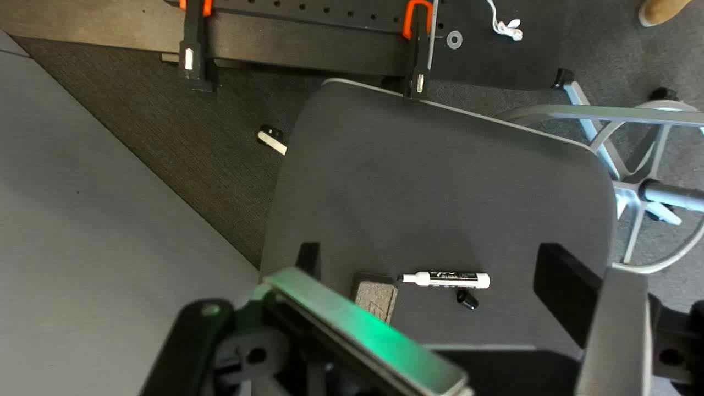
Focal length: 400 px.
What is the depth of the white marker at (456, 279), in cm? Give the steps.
True span ~ 12.0 cm
Edge pixels: (399, 277), (489, 281)
Span in pixels = sqrt((489 - 399)**2 + (281 - 277)**2) = 90 px
Distance = focal length * true span / span in pixels = 400 * 12.0 / 90 = 53.3 cm
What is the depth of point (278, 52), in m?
0.436
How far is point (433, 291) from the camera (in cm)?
52.0
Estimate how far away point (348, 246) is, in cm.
49.0
